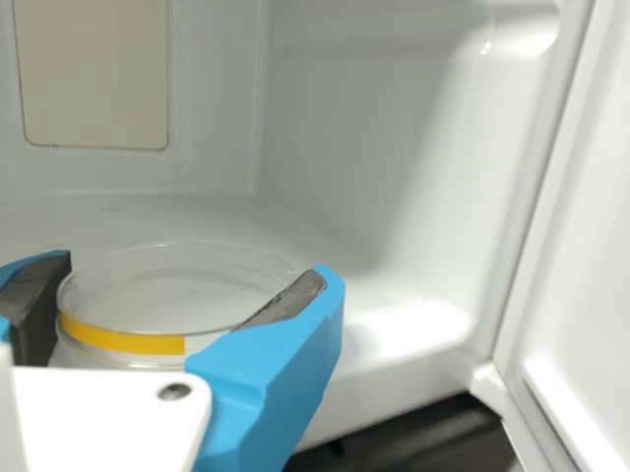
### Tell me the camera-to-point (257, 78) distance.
That's 376 mm.

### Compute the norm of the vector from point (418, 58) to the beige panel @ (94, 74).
Just about 235 mm.

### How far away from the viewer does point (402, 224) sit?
244 mm, roughly.

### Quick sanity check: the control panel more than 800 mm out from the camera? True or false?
I'd need a view that shows the control panel, and this one doesn't.

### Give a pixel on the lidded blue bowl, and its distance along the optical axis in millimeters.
I'd need a view that shows the lidded blue bowl, and this one doesn't.

